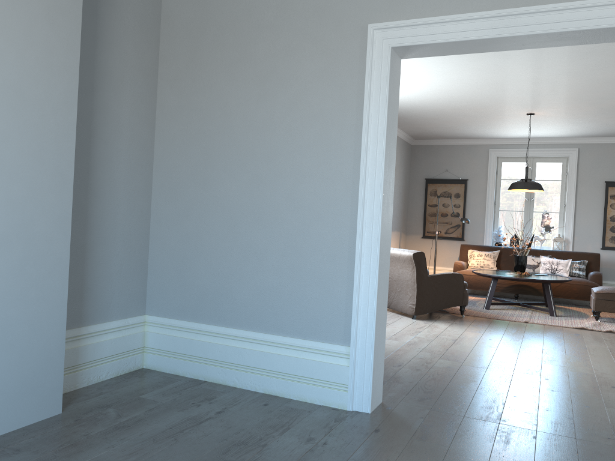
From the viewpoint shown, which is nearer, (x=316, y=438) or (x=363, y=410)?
(x=316, y=438)

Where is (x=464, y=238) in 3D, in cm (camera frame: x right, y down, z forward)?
(289, 21, 981)

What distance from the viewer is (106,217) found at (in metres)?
3.34

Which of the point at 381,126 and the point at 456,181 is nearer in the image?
the point at 381,126

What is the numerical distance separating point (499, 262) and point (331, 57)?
266 inches

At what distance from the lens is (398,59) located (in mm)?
3137

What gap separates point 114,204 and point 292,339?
1.42 metres

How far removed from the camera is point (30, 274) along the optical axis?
2554 millimetres

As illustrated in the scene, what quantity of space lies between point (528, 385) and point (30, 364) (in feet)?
10.3

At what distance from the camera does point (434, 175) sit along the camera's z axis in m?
10.1

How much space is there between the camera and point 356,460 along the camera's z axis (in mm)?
2402

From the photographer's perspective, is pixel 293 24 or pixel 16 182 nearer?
pixel 16 182

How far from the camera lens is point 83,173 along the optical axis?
10.4 ft

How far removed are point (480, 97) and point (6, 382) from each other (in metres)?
5.99

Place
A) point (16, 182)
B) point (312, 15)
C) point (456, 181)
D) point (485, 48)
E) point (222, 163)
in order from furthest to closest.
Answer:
point (456, 181), point (222, 163), point (312, 15), point (485, 48), point (16, 182)

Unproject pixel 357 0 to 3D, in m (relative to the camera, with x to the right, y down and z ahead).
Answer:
(0.29, -1.31, 3.09)

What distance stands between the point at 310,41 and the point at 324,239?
1.20m

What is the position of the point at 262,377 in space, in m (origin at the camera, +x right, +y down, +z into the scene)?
(-0.27, 0.92, 3.27)

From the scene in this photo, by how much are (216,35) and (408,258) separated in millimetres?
3596

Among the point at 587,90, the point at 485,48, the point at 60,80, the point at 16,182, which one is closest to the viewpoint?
the point at 16,182

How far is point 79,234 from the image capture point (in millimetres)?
3153

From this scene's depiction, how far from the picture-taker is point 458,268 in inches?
343

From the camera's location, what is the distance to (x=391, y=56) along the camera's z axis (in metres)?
3.00
